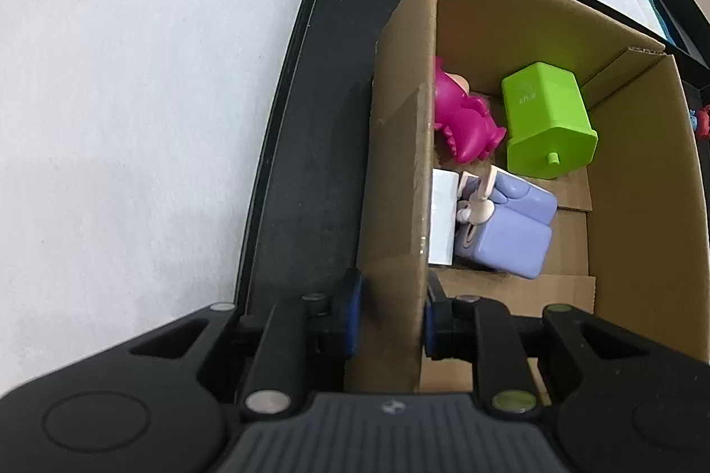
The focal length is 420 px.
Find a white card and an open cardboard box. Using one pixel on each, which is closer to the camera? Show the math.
White card: pixel (444, 215), depth ≈ 19.9 cm
Open cardboard box: pixel (396, 170), depth ≈ 14.9 cm
Depths: 14.9 < 19.9
Closer to the camera: open cardboard box
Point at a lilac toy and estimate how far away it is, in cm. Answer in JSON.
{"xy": [509, 232], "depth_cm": 19.2}
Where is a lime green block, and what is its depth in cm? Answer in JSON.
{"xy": [548, 119], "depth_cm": 21.0}
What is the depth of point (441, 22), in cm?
19.9
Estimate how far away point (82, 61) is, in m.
0.199
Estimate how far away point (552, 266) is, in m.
0.236
